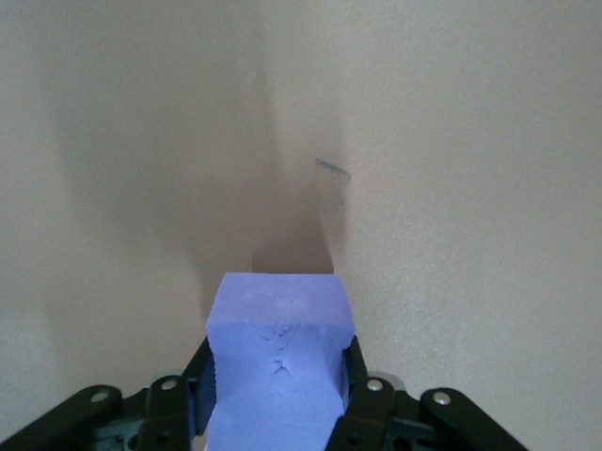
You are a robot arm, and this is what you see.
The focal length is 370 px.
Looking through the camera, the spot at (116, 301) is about 20.8 cm away.
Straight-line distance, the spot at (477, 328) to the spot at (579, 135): 11.2 cm.
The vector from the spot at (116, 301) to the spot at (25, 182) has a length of 8.0 cm.
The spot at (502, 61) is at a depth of 17.2 cm.
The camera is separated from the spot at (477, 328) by 20.3 cm.
